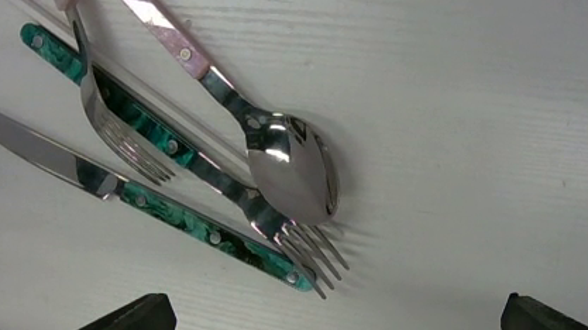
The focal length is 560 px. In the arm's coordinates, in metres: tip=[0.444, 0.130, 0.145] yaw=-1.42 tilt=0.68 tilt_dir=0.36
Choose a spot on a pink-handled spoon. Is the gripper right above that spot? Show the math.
Pink-handled spoon: at (289, 168)
Going straight down, the gripper lands at: (382, 218)
Gap right in the picture ≈ -0.041 m
Gap up in the picture ≈ 0.027 m
Picture right, in the arm's axes = (cos(yaw), sin(yaw)) = (cos(-1.42), sin(-1.42)) = (0.150, -0.989)
Picture up, in the arm's axes = (-sin(yaw), cos(yaw)) = (0.989, 0.150)
Move = gap right * picture right + gap up * picture up = -0.041 * (0.150, -0.989) + 0.027 * (0.989, 0.150) = (0.021, 0.045) m
New position = tip + move = (0.444, 0.130) + (0.021, 0.045) = (0.465, 0.175) m
Length of the move = sqrt(0.021^2 + 0.045^2) = 0.050 m
Lined up (within 0.02 m)? 0.050 >= 0.02, so no
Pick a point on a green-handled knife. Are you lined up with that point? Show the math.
Green-handled knife: at (129, 181)
Going straight down, the gripper lands at: (382, 218)
Gap right in the picture ≈ -0.137 m
Gap up in the picture ≈ 0.018 m
Picture right, in the arm's axes = (cos(yaw), sin(yaw)) = (cos(-1.42), sin(-1.42)) = (0.150, -0.989)
Picture up, in the arm's axes = (-sin(yaw), cos(yaw)) = (0.989, 0.150)
Move = gap right * picture right + gap up * picture up = -0.137 * (0.150, -0.989) + 0.018 * (0.989, 0.150) = (-0.003, 0.138) m
New position = tip + move = (0.444, 0.130) + (-0.003, 0.138) = (0.441, 0.268) m
Length of the move = sqrt((-0.003)^2 + 0.138^2) = 0.138 m
Lined up (within 0.02 m)? 0.138 >= 0.02, so no
